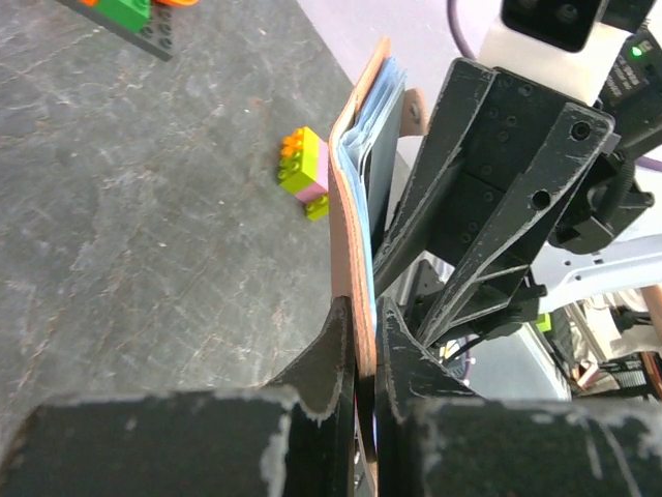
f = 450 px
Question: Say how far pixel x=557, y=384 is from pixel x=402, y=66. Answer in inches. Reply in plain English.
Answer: About 27.7 inches, straight-line.

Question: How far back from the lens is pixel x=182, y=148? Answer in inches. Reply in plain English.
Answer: That's 14.4 inches.

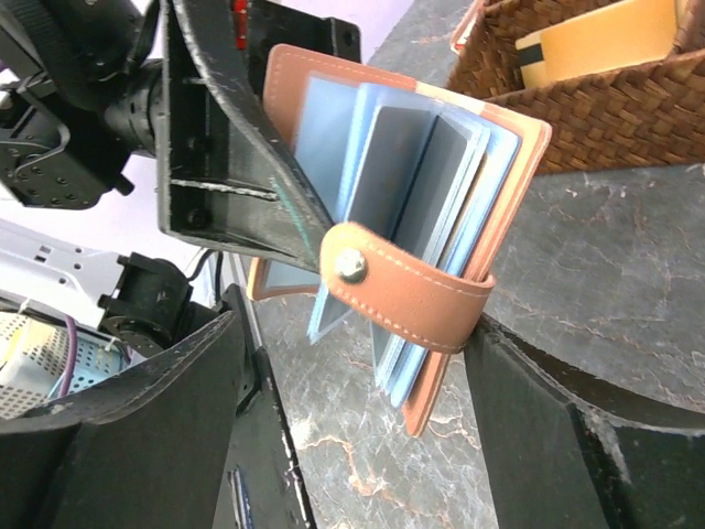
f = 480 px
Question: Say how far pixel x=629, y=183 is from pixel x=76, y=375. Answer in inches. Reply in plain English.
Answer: About 31.6 inches, straight-line.

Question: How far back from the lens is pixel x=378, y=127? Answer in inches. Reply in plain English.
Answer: That's 5.6 inches.

